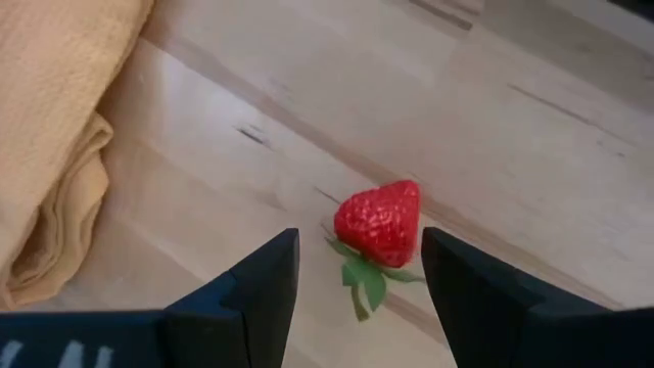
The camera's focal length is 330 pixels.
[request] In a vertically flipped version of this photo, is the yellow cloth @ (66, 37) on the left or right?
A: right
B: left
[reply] B
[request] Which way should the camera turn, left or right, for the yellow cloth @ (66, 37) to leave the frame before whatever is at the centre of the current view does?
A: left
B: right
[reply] B
